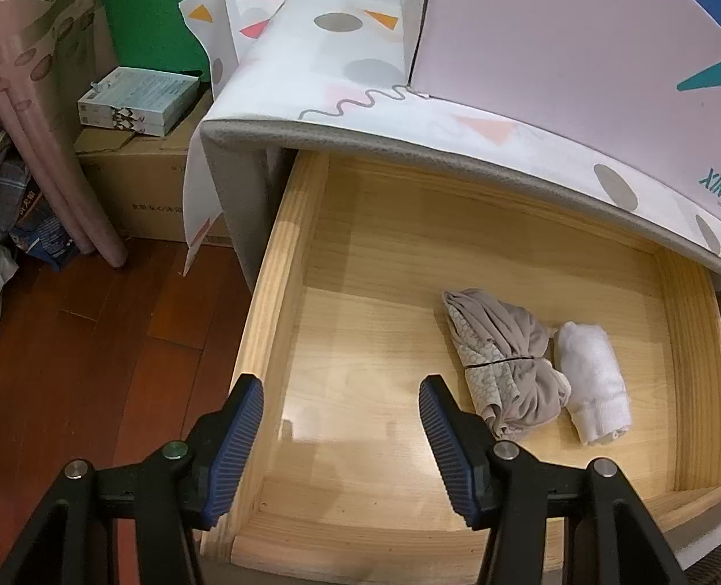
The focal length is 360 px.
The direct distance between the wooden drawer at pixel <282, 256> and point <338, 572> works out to 16 centimetres.
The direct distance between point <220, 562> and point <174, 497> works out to 10 centimetres.
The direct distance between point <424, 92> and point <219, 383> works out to 51 centimetres.
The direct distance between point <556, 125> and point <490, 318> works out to 12 centimetres.
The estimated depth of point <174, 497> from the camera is 6 centimetres.
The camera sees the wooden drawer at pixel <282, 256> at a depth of 18 centimetres.
